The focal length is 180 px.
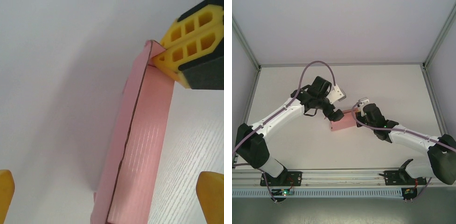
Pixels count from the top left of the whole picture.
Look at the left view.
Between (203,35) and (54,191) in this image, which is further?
(54,191)

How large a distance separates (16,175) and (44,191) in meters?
0.04

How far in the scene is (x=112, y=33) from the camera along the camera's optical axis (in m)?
0.31

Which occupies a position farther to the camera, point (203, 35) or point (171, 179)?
point (171, 179)

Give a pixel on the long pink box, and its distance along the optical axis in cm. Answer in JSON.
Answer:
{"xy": [144, 140], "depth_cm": 15.9}

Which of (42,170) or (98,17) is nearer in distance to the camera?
(42,170)

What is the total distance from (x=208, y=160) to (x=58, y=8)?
34.4 centimetres

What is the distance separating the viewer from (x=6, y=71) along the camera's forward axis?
0.925 feet

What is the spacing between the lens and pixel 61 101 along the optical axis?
0.28 meters

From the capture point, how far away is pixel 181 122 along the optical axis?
0.28 meters

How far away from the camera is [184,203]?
255 mm

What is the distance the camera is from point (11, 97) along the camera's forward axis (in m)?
0.27

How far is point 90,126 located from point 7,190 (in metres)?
0.19

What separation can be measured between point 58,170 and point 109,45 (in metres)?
0.21

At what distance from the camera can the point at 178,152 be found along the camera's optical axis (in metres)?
0.27

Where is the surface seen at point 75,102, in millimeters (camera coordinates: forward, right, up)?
(279, -56, 15)

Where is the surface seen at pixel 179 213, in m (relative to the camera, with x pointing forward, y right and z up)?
(0.251, 0.092, -0.138)

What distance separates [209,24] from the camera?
137 mm
